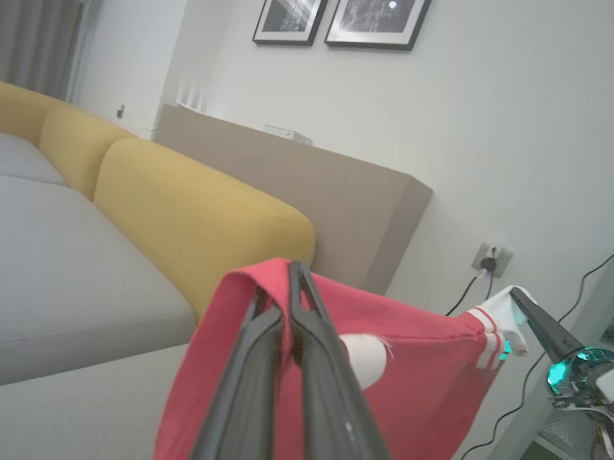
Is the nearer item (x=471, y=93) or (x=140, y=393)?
(x=140, y=393)

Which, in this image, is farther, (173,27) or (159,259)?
(173,27)

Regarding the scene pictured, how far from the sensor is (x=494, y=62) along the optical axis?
1100 mm

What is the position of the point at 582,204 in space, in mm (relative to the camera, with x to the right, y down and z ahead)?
(786, -74, 923)

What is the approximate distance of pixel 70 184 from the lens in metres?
1.611

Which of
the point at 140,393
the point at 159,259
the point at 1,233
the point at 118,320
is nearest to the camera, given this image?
the point at 140,393

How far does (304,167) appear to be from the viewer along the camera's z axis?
1.159 metres

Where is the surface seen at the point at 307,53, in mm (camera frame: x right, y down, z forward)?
(0, -882, 1592)

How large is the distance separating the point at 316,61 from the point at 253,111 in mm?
438

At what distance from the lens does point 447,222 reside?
1.130m

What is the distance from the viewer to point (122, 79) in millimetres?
2136

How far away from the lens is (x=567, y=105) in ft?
3.176

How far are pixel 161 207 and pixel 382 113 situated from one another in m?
0.950

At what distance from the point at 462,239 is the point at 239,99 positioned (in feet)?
4.715

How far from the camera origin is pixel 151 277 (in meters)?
0.897

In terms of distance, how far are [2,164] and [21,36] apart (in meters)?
2.139

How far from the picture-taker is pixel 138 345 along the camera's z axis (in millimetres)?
690

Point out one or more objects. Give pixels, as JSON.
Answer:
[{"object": "garment", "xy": [425, 371]}]
